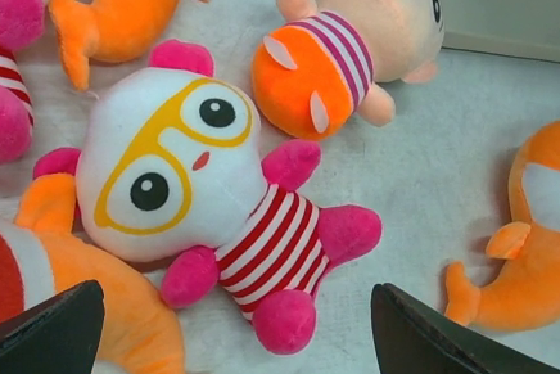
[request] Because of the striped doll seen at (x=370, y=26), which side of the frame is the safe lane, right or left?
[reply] left
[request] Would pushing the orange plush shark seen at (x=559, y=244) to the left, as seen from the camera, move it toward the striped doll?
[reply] yes
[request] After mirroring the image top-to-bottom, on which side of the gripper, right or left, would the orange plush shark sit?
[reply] right
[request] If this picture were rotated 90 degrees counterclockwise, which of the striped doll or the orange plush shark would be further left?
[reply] the striped doll
